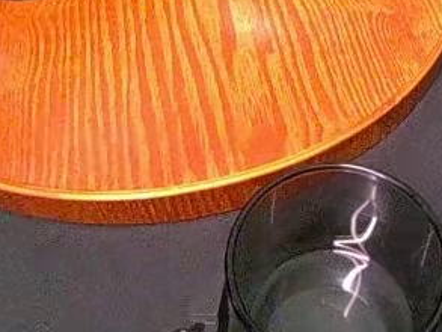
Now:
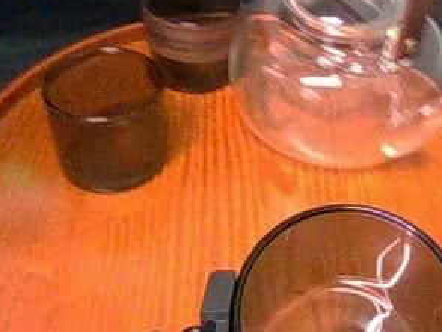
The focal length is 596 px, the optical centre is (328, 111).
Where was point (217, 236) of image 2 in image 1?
[154, 19]
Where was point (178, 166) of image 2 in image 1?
out of view
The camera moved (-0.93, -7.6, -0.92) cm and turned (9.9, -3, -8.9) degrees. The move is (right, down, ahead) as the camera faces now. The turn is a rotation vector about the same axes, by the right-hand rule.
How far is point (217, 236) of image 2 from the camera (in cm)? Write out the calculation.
Same point in image 1: (154, 19)
Lens distortion: small
Corrected for the turn = (154, 19) rotated by (-9.9, 3, 8.9) degrees = (198, 100)
Shift in y = 100 − 236 = -136 px
Pixels from centre = 100 − 111 = -11 px
Depth = (focal length × move down − pixels from centre × move ahead) / shift = (596 × (-7.6) − (-11) × (-0.92)) / (-136) = (-4529.6 − 10.12) / (-136) = -4539.72 / (-136) = 33.4 cm
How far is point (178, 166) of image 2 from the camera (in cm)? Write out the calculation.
Same point in image 1: out of view, so can't triangulate
Depth ≈ 36.9 cm
